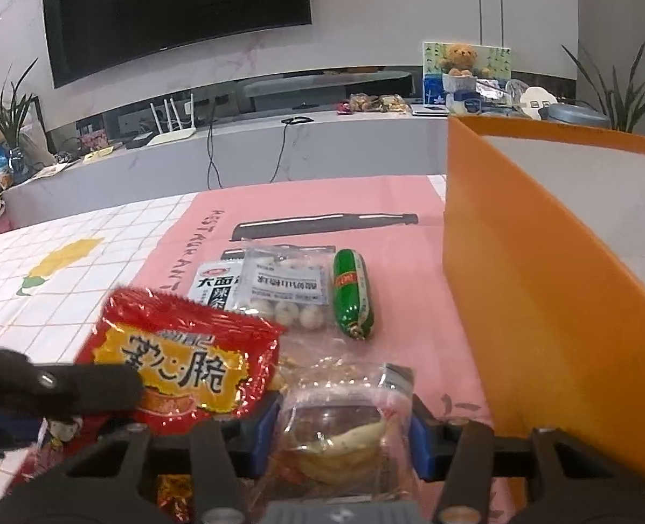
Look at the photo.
pixel (x=503, y=14) camera distance: 1.3 metres
pixel (x=168, y=165) range from camera: 1.5 metres
pixel (x=252, y=114) compared to pixel (x=607, y=274), nearer: pixel (x=607, y=274)
straight-line distance pixel (x=168, y=165) to pixel (x=503, y=14): 1.5 metres
pixel (x=197, y=168) depth estimate: 1.5 metres
